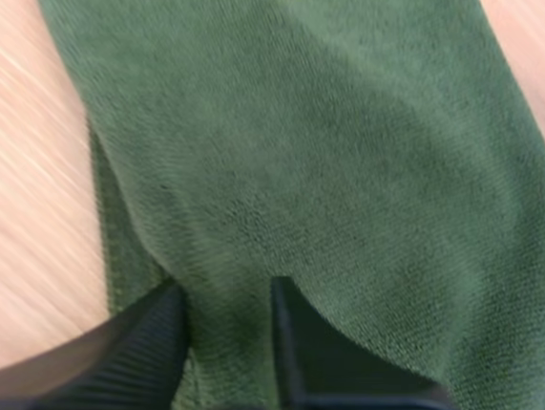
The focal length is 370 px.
point <267, 56> depth (from camera) (inches) = 5.7
point <132, 155> camera range (inches) = 5.0
point <509, 27> behind point <49, 372> (depth) (inches) = 5.8
measured distance point <267, 56> to point <171, 92> (inches) = 1.6
viewer distance to point <105, 295> (inches) = 5.1
